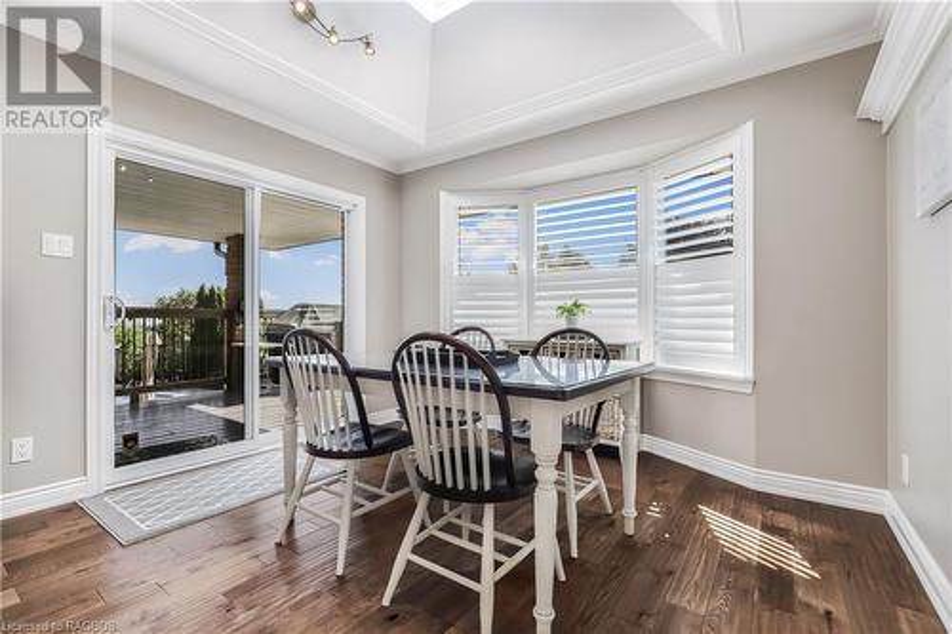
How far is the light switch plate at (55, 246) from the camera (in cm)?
238.7
